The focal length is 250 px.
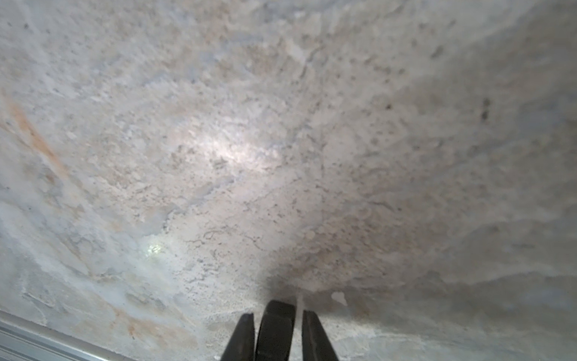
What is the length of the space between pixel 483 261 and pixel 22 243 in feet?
0.66

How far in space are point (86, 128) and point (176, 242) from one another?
0.05 m

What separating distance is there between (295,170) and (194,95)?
36 millimetres

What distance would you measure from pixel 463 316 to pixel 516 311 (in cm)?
1.5

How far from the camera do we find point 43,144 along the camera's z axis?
9.1cm

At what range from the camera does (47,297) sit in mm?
143

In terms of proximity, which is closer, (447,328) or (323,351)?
(323,351)

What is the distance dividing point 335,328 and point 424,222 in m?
0.06

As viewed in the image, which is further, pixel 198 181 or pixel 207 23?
pixel 198 181

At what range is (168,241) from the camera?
0.327ft

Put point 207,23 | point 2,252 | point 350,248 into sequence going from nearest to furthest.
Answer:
point 207,23
point 350,248
point 2,252

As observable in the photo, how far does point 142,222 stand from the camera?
0.322ft

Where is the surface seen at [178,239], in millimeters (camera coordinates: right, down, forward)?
(-44, 22, 98)

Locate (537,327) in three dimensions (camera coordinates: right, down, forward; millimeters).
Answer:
(79, 43, 83)

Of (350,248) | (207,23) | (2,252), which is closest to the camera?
(207,23)

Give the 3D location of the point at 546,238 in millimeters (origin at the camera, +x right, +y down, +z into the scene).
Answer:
(69, 14, 70)

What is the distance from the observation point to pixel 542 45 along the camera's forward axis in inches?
2.11

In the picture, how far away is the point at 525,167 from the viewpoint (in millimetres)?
64

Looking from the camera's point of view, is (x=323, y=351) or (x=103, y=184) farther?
(x=103, y=184)

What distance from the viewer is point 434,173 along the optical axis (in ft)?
0.22

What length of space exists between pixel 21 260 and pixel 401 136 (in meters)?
0.19

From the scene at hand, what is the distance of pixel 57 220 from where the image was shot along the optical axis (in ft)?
0.36

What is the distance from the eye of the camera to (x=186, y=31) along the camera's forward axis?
0.213 feet
